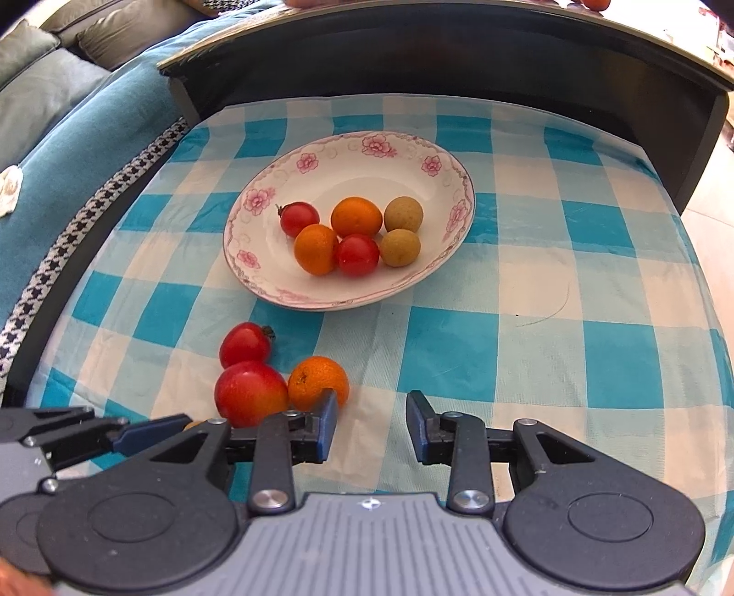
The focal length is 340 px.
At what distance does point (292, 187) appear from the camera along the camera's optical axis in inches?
10.77

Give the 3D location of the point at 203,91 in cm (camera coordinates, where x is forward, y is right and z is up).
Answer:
(31.1, -20.2, 27.7)

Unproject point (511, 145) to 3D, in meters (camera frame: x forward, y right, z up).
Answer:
(0.275, 0.134, 0.165)

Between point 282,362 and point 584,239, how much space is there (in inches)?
9.08

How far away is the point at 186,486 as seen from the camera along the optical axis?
5.4 cm

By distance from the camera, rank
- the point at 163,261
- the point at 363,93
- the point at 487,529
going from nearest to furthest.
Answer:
the point at 487,529, the point at 163,261, the point at 363,93

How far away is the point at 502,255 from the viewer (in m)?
0.220

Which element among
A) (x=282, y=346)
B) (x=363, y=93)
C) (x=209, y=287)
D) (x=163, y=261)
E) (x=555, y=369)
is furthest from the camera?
(x=363, y=93)

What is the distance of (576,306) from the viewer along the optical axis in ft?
0.621

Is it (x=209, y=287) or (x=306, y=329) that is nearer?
(x=306, y=329)

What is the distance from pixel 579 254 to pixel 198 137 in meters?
0.437

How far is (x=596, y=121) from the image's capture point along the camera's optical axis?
24.7 cm

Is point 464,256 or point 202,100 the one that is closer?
point 464,256

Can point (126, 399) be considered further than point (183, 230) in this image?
No

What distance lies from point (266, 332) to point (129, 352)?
0.137 m

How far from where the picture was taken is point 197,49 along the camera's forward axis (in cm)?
24.1

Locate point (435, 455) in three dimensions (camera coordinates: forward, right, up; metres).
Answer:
(0.096, 0.020, -0.041)

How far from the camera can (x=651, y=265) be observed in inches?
7.34

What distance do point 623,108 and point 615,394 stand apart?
283mm

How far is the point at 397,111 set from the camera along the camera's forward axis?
303 mm

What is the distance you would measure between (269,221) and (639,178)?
34.2 centimetres

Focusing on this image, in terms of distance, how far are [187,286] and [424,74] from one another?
0.293 meters

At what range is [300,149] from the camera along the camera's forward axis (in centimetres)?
27.0
